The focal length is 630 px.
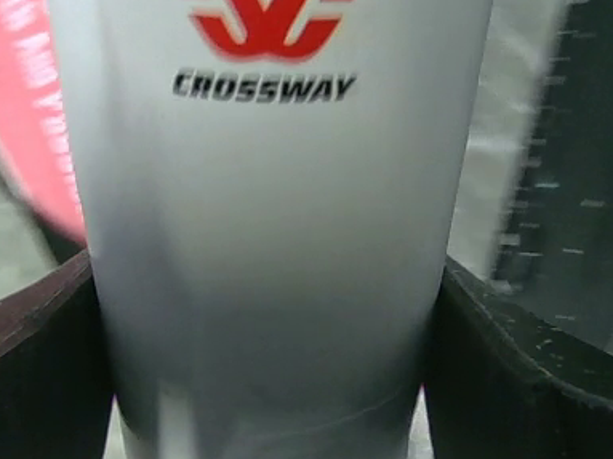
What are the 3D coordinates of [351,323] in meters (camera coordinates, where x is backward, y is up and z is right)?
(-0.100, -0.015, 0.007)

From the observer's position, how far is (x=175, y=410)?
0.104 metres

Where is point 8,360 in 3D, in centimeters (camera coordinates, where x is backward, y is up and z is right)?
(-8.3, -1.7, -3.9)

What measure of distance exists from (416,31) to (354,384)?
0.186 ft

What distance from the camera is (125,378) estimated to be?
4.41 inches

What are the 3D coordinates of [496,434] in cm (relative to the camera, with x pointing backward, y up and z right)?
(-8.7, -2.8, 2.6)

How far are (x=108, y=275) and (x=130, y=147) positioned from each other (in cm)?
2.5

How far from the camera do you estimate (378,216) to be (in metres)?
0.096

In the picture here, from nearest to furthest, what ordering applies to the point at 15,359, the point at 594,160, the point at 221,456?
the point at 15,359, the point at 221,456, the point at 594,160

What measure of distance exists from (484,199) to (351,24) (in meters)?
0.238

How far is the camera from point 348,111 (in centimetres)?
8.6

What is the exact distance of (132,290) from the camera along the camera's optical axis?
0.329ft

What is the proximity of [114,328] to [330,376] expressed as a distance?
38 mm

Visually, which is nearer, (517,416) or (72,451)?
(517,416)

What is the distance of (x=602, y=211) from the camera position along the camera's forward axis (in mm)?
295

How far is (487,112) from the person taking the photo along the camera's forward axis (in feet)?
0.997

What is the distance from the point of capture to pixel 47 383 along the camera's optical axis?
0.095 meters

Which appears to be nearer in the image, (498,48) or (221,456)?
(221,456)

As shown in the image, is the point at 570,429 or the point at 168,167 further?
the point at 168,167

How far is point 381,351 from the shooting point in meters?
0.106

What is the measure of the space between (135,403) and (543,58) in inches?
10.37

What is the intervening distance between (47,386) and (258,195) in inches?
1.71

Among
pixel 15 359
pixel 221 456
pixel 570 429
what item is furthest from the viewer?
pixel 221 456
